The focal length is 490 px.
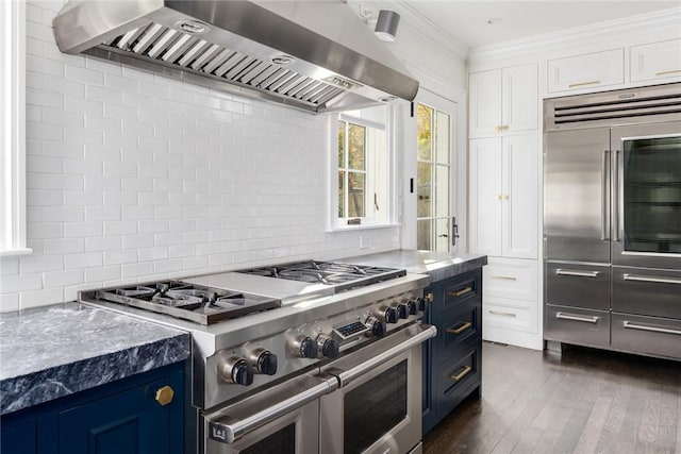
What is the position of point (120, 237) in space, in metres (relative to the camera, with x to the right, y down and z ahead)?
(-0.83, 0.04, 1.84)

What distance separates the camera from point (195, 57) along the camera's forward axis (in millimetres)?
1925

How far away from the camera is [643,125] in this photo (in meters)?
3.77

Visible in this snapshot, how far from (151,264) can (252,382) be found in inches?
32.0

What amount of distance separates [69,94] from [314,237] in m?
1.50

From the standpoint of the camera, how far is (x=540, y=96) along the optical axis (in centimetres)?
423

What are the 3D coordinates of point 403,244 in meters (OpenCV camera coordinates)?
(0.48, 0.13, 3.70)

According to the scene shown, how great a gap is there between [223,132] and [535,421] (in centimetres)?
236

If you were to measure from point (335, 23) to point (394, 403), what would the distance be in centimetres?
161

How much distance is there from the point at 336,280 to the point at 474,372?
1500mm

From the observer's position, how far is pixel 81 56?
1.71 meters

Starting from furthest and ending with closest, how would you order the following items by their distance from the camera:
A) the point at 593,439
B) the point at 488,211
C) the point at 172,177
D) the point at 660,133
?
the point at 488,211, the point at 660,133, the point at 593,439, the point at 172,177

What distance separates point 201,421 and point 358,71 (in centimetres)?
141

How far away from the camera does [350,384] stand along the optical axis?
1853 mm

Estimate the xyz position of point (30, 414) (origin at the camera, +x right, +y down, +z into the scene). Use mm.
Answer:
(-641, 387, 1012)

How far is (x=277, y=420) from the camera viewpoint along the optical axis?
151 cm

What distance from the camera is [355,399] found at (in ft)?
6.20

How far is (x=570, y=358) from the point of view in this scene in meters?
4.04

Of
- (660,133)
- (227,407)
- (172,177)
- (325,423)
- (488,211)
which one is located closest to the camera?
(227,407)

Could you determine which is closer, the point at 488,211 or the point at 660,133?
the point at 660,133

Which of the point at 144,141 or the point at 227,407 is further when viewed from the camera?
the point at 144,141

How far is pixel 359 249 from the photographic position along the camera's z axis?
10.6 feet

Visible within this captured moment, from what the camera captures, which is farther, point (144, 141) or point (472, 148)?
point (472, 148)
